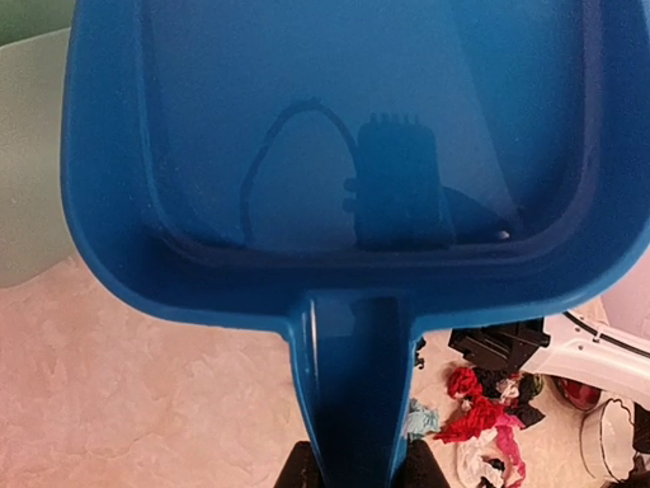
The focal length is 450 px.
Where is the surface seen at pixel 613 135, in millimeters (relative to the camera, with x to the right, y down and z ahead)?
(57, -21, 74)

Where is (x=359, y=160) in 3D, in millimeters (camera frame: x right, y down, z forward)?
(7, -17, 91)

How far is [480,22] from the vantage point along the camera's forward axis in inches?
3.35

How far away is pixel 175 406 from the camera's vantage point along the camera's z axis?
0.334 m

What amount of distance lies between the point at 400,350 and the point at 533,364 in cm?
34.6

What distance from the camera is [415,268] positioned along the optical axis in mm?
86

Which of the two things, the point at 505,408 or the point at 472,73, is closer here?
the point at 472,73

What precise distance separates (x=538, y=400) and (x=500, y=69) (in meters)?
0.596

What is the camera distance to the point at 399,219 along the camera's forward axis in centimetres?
9.1

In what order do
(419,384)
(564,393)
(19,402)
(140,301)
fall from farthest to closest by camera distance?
1. (564,393)
2. (419,384)
3. (19,402)
4. (140,301)

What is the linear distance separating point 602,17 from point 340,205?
2.80 inches

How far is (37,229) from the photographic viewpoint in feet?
0.770

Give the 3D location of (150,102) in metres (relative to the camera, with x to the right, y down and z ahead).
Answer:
(-0.041, -0.032, 0.096)

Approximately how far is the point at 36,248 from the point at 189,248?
23.3 centimetres

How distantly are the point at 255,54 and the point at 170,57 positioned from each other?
0.83 inches

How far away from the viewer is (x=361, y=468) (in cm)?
7.8

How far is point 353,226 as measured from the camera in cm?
9.2

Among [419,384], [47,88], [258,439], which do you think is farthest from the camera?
[419,384]

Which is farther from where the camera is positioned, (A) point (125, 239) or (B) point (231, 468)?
(B) point (231, 468)

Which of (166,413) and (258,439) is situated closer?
(166,413)

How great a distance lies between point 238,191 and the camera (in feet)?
0.313

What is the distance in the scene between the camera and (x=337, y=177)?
92 mm

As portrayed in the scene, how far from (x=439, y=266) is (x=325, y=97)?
0.139ft
